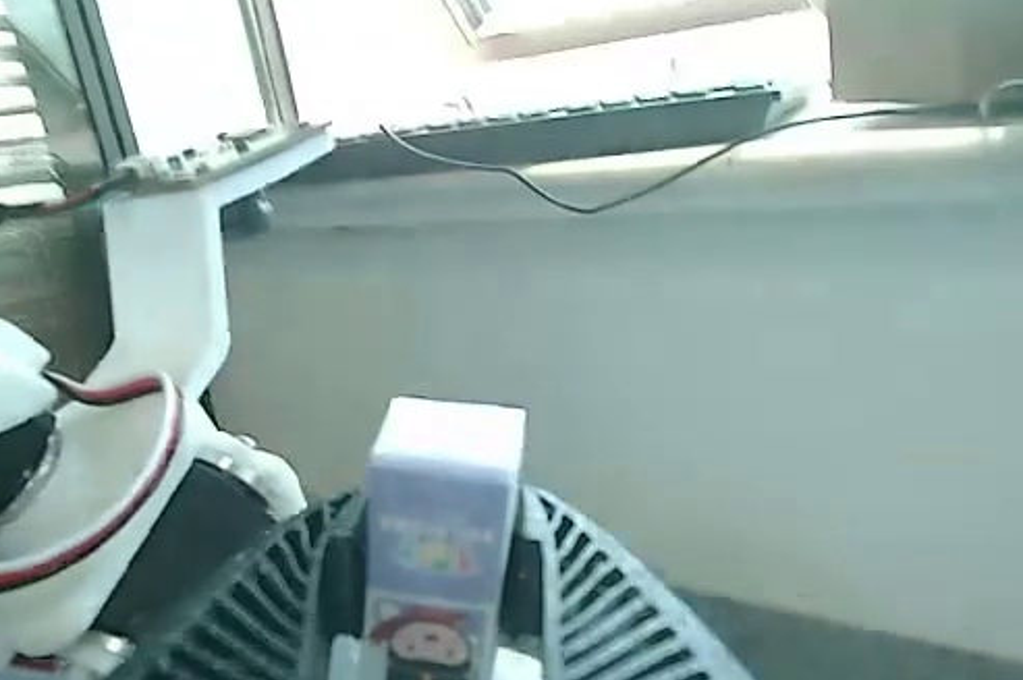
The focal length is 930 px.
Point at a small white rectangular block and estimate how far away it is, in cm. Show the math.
Location: (438, 602)
Edge pixels: (363, 611), (499, 622)
Apparent size = sqrt((499 - 363)^2 + (622 - 611)^2) = 136 px
True size ≈ 1.7 cm
Depth = focal length * true size / apparent size = 930 * 1.7 / 136 = 11.6 cm
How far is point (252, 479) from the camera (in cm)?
17.5
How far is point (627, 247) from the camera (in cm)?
51.1
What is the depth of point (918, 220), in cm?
41.7
